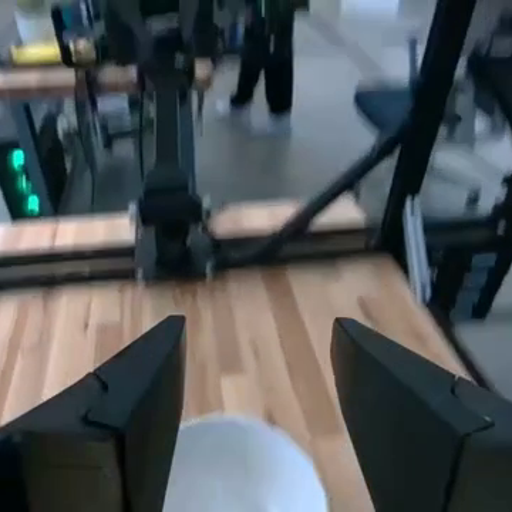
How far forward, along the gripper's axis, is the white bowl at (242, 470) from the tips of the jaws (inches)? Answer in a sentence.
The approach-axis offset between the TCP and the white bowl at (242, 470) is 8.2 inches.
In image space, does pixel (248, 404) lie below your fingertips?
Yes.
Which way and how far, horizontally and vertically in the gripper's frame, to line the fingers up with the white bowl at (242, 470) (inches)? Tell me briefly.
Move 0.2 inches to the right and 9.6 inches down.
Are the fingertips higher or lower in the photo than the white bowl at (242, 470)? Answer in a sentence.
The fingertips are higher in the photo.
